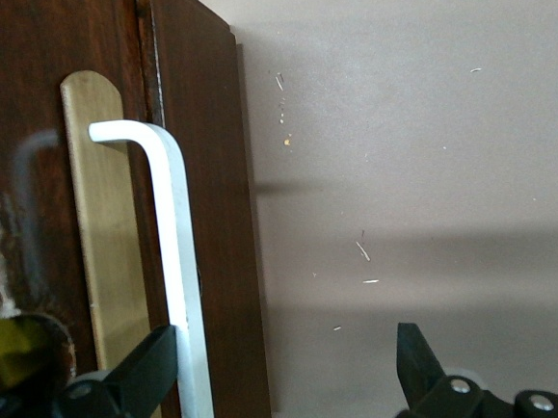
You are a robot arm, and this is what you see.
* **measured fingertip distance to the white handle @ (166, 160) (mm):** 89
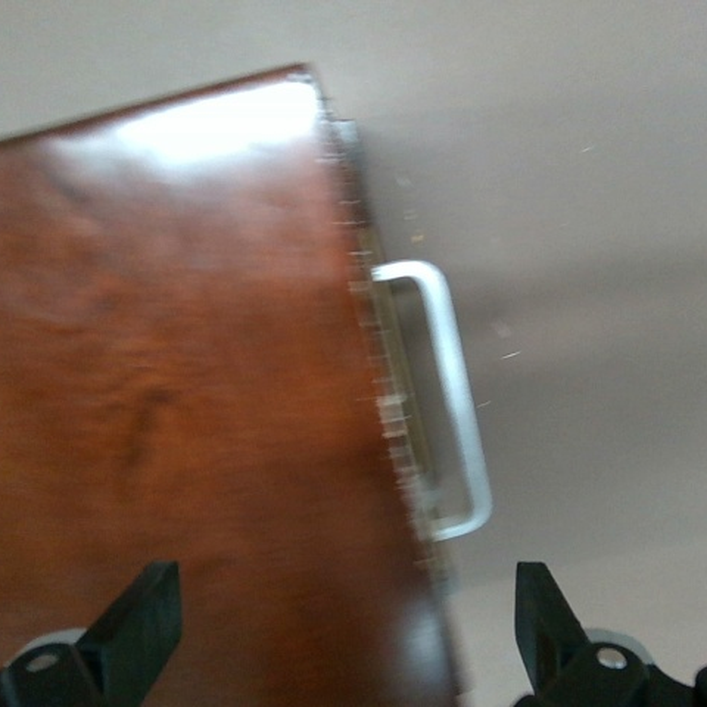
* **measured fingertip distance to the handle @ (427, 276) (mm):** 184
